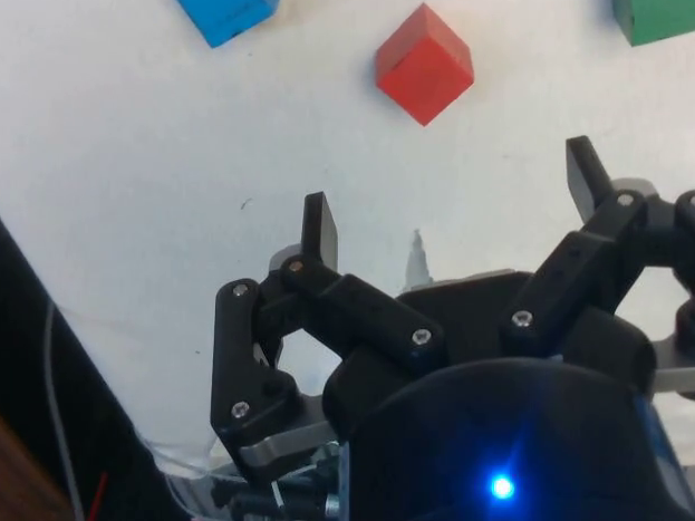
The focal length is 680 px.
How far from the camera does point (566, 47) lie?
19.48 inches

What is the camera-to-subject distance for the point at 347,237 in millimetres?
620

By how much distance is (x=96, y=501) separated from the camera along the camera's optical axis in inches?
44.13

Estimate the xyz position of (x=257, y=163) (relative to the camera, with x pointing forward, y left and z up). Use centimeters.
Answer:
(57.1, 7.6, 8.1)

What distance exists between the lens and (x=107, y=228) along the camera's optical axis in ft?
2.05

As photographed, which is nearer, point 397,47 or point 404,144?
point 397,47

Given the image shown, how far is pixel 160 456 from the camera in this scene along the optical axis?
0.87 meters

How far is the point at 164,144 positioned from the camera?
56.3 centimetres

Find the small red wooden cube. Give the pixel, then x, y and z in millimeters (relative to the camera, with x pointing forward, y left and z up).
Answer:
(424,65), at (454, -51, 130)

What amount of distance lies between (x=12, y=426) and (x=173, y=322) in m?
0.50

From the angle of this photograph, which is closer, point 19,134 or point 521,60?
point 521,60

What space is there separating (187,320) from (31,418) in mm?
539

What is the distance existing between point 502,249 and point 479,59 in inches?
7.38

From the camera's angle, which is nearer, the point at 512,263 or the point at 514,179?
the point at 514,179

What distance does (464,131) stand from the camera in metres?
0.54

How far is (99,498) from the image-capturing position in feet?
3.70

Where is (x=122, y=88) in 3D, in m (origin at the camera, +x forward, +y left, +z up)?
(0.531, 0.174, 0.133)

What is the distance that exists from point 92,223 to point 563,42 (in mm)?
427
